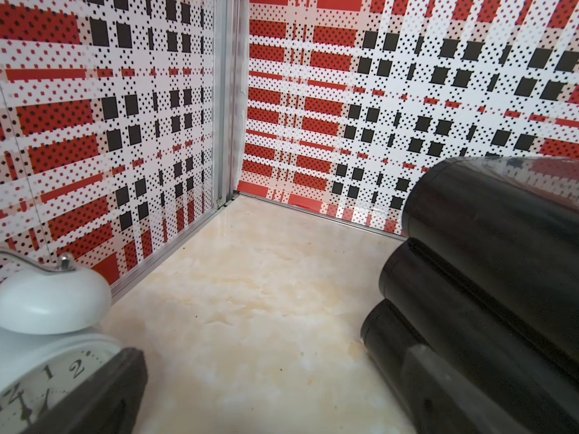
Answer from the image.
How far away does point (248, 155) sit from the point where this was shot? 57.9 cm.
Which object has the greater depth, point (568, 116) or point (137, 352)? Point (568, 116).
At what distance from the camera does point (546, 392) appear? 14.4 cm.
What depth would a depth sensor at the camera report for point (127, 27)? 28.7 cm.
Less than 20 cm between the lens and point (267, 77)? No.
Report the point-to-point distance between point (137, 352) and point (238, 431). 15.8 cm.
